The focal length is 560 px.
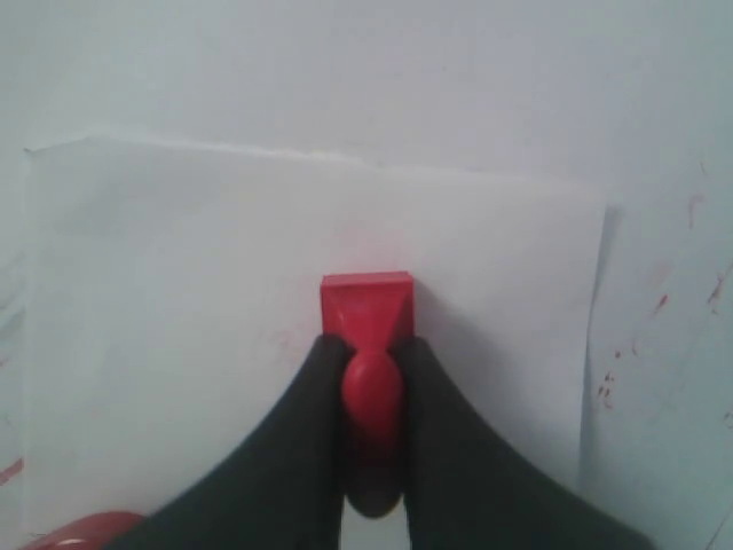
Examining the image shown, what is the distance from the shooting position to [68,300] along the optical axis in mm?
127

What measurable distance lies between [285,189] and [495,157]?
4.7 centimetres

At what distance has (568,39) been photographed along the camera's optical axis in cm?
12.3

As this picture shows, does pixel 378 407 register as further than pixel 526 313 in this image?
No

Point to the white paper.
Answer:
(172, 287)

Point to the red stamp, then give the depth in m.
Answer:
[368, 304], 0.112 m

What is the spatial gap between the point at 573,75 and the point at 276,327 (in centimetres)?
8.6

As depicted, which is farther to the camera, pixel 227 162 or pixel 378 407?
pixel 227 162

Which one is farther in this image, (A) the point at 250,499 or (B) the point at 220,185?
(B) the point at 220,185

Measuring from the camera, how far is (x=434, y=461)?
75mm

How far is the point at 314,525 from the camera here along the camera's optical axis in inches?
2.58

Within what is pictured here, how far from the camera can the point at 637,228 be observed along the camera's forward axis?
0.128 m

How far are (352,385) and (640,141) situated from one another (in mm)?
84

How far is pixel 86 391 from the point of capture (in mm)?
129

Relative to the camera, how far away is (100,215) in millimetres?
126

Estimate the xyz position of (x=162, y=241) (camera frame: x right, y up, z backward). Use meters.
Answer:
(-0.045, 0.002, -0.126)

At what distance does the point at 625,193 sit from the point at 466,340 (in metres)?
0.048

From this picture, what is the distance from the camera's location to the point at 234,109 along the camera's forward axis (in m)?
0.124

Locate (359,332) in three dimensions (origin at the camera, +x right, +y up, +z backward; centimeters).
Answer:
(-0.1, -1.6, -10.9)
